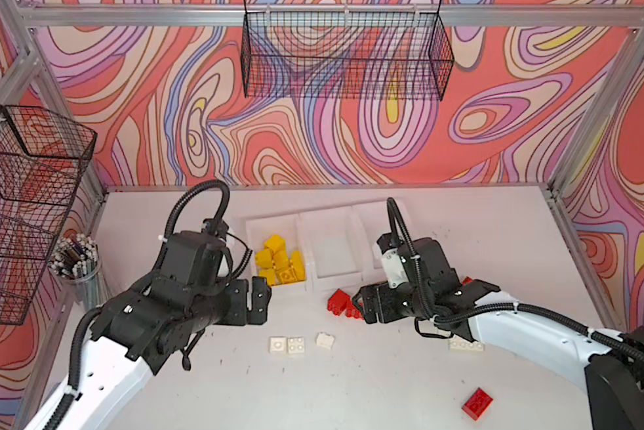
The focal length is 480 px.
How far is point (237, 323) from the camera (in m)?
0.66
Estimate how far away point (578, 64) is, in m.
1.03
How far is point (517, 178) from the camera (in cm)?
129.8
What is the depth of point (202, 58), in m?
1.02
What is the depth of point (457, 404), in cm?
88.7
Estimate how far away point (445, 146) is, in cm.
120.1
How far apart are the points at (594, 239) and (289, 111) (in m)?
0.79
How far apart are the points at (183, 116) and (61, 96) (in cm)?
26.0
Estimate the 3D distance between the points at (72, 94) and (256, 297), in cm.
70.9
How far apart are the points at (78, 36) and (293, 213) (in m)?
0.57
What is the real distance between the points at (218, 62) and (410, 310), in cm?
65.7
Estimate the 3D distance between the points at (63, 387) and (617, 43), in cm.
117.9
